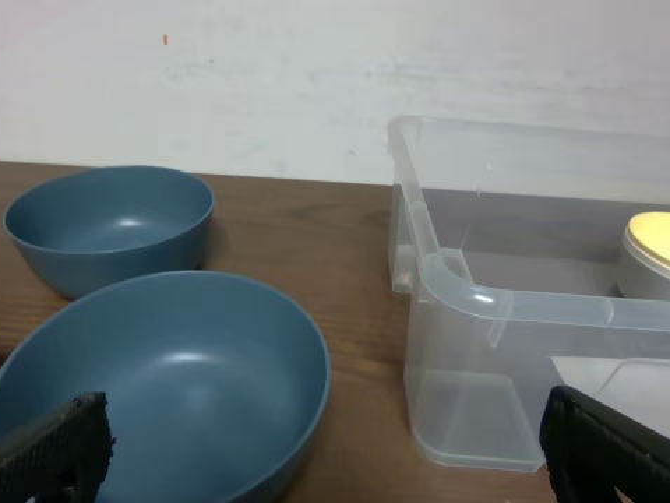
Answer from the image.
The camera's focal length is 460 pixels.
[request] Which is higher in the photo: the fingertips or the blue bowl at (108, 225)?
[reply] the blue bowl at (108, 225)
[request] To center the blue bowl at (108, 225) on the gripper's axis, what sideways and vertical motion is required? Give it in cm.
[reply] 21.4 cm left / 10.6 cm down
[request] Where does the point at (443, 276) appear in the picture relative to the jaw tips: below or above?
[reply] above
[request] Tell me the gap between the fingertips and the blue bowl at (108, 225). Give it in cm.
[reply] 42.7 cm
